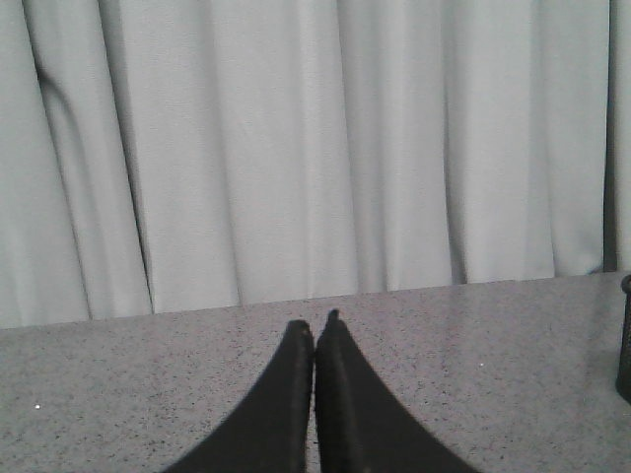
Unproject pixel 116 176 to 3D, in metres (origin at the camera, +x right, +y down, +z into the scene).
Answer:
(-0.223, -0.045, 0.547)

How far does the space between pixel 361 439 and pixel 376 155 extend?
566 mm

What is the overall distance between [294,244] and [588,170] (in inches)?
17.21

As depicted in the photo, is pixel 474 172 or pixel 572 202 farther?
pixel 572 202

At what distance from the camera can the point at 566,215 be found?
2.350 ft

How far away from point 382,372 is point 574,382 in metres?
0.17

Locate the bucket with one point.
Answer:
(627, 340)

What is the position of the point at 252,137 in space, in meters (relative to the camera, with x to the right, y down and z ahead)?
(-0.078, -0.098, 0.599)

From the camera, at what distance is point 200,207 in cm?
57.3

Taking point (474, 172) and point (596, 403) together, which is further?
point (474, 172)

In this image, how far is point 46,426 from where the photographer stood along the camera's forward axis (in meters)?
0.40

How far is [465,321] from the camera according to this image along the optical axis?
21.99 inches

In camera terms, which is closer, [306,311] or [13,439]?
[13,439]

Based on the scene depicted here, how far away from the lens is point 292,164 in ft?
1.94

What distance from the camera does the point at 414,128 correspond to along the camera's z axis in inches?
23.61

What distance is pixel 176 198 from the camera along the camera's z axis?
0.56 meters

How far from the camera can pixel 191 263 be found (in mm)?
587

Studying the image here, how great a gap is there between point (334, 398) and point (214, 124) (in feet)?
1.73
